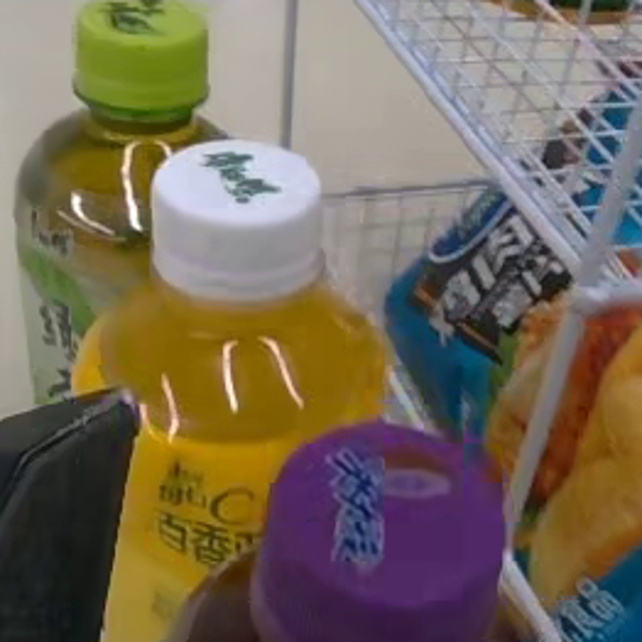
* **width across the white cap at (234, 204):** 2.8 centimeters
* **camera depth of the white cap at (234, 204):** 16.1 centimeters
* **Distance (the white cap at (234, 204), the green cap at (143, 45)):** 7.0 centimeters
